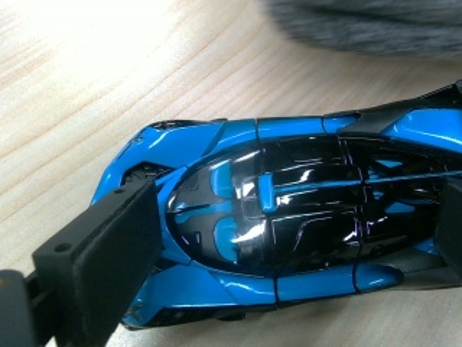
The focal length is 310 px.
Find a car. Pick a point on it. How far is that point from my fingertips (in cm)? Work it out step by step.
Where the fingertips would meet: pixel (294, 194), depth ~ 11.4 cm
Car: pixel (299, 197), depth ~ 9.4 cm
Forward = object depth - fingertip depth = 9.4 - 11.4 = -2.0 cm
Right of the fingertips ~ 0.0 cm
Down from the fingertips ~ 0.0 cm
Total distance = sqrt(forward**2 + right**2 + down**2) = sqrt((-2.0)**2 + 0.0**2 + 0.0**2) = 2.0 cm
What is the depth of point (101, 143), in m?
0.13
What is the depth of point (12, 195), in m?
0.12
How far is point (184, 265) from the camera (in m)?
0.09
